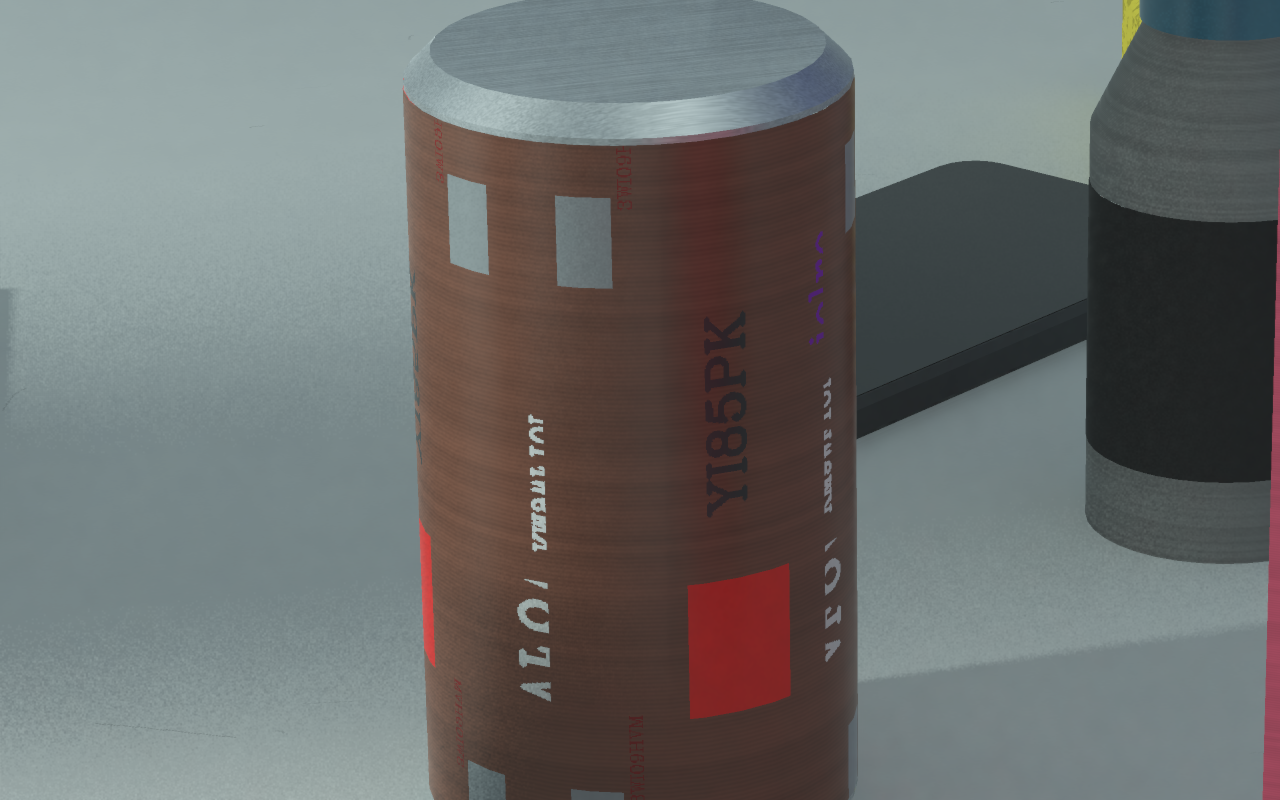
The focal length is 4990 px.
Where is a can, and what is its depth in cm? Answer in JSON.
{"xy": [635, 401], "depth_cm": 71.3}
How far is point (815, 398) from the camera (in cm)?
72.7
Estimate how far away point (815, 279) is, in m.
0.720
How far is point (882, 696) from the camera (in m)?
0.807
